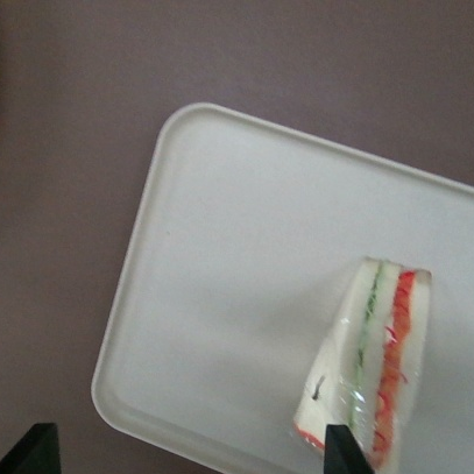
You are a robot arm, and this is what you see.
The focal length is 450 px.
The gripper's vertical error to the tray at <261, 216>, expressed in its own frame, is 7.4 centimeters up.
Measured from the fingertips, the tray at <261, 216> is 19.7 centimeters away.
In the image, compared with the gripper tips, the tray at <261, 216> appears higher.
